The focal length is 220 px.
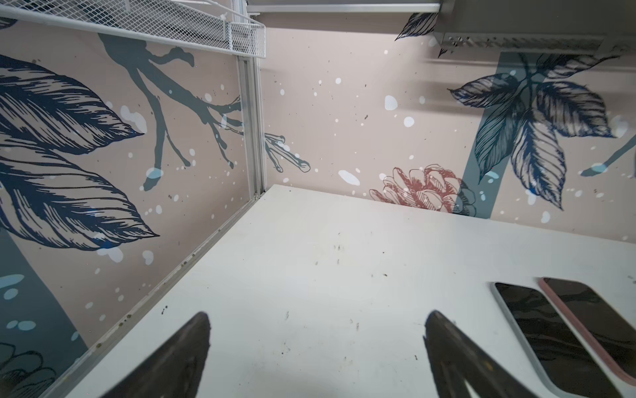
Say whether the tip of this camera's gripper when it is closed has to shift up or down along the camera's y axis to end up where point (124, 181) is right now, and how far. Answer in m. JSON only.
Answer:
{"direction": "up", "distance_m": 0.067}

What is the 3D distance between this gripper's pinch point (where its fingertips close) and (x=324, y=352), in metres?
0.22

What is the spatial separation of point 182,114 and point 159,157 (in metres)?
0.09

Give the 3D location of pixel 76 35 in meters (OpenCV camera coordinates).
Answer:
(-0.273, -0.169, 0.254)

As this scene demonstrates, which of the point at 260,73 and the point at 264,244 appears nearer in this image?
the point at 264,244

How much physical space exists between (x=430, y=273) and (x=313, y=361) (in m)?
0.25

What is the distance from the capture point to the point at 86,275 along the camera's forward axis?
29.5 cm

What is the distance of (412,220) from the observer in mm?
538

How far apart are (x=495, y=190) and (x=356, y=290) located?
17.43 inches

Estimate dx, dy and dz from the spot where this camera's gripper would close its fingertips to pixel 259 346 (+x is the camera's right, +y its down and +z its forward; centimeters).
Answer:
(-7.0, 12.5, 18.3)

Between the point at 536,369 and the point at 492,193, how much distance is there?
1.252 feet

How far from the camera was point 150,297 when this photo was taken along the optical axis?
0.39 metres

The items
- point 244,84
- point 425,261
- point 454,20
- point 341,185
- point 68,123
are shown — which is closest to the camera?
point 68,123

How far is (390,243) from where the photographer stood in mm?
459

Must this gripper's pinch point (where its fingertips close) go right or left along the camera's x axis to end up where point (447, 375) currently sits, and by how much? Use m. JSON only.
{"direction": "right", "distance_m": 0.049}

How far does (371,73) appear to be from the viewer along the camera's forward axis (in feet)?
1.69

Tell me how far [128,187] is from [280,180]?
0.38 m

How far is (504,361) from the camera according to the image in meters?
0.27

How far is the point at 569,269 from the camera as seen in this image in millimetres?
417

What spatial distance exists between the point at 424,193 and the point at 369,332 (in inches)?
15.69

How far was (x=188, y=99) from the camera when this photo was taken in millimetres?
418

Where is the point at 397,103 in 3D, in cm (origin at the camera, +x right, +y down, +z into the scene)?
(19.1, -20.0, 52.7)

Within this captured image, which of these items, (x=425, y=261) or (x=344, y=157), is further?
(x=344, y=157)

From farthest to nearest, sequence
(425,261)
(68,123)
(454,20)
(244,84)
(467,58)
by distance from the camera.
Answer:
(244,84) → (467,58) → (425,261) → (454,20) → (68,123)

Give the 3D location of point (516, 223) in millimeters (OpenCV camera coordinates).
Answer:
(499, 68, 558)

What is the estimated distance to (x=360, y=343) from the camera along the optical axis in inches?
11.23

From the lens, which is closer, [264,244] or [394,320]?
[394,320]
